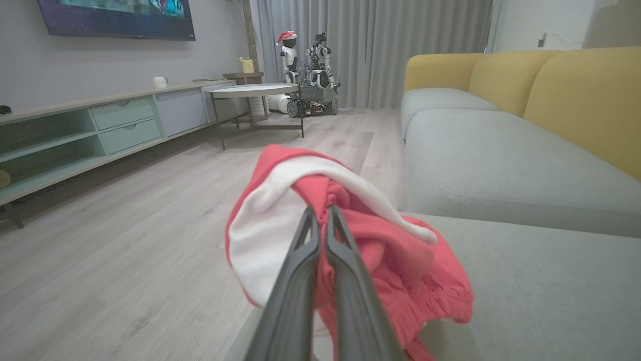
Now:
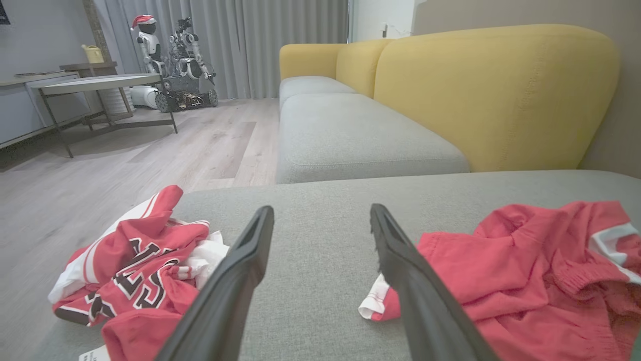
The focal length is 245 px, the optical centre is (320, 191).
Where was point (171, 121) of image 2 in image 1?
[300, 126]
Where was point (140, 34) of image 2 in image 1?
[283, 48]
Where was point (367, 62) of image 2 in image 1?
[520, 77]
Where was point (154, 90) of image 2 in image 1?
[287, 97]
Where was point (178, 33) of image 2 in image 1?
[314, 47]
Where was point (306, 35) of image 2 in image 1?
[437, 45]
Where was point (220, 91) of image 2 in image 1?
[341, 100]
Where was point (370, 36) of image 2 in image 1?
[519, 46]
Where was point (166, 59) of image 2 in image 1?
[300, 70]
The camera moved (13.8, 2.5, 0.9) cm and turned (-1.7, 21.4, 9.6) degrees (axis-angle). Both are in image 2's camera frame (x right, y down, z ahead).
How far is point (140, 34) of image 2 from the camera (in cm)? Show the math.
Same point in image 1: (283, 48)
Lens distortion: too large to triangulate
Estimated depth: about 273.5 cm
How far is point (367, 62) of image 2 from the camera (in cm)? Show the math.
Same point in image 1: (520, 77)
Lens distortion: too large to triangulate
Estimated depth: about 165.5 cm
